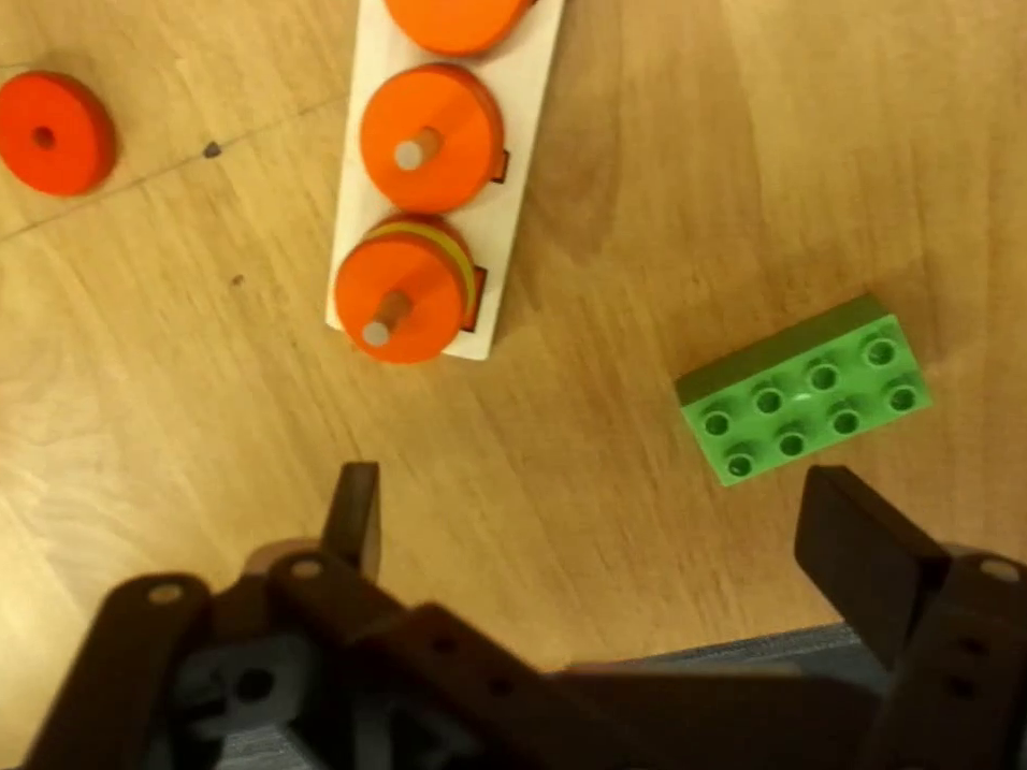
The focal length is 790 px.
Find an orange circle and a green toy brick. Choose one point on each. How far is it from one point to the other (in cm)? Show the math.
Orange circle: at (52, 124), depth: about 24.1 cm
Green toy brick: at (821, 381), depth: about 22.8 cm
Difference in the image plane: about 24.2 cm
Depth difference = 24.1 - 22.8 = 1.3 cm
Distance = sqrt(difference in the image plane^2 + depth difference^2) = sqrt(24.2^2 + 1.3^2) = 24.2 cm
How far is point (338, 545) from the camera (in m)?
0.124
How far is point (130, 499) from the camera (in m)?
0.310
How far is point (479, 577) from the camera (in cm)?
30.0
